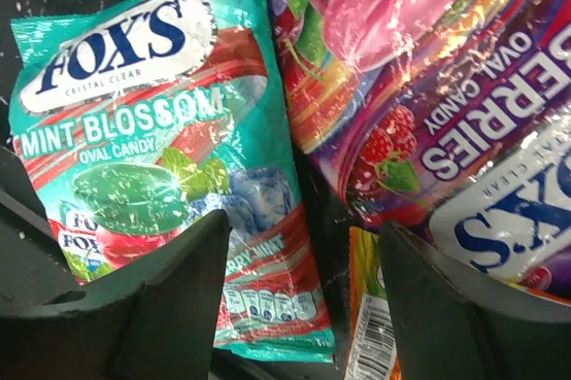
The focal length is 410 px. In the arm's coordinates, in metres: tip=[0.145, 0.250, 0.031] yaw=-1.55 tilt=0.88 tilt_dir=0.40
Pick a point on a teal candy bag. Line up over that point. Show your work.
Teal candy bag: pixel (147, 110)
Where the gripper would land: (300, 229)
Error right in the image ≈ -0.047 m
Error up in the image ≈ 0.043 m
Image right, in the arm's axes = (cos(yaw), sin(yaw)) = (cos(-1.55), sin(-1.55)) = (0.021, -1.000)
Image up, in the arm's axes = (-sin(yaw), cos(yaw)) = (1.000, 0.021)
Move = error right × image right + error up × image up = -0.047 × (0.021, -1.000) + 0.043 × (1.000, 0.021) = (0.042, 0.048) m
Goal = tip + move = (0.145, 0.250) + (0.042, 0.048) = (0.187, 0.298) m
Distance to move = √(0.042² + 0.048²) = 0.064 m
Lined up already (within 0.02 m)? 0.064 ≥ 0.02, so no
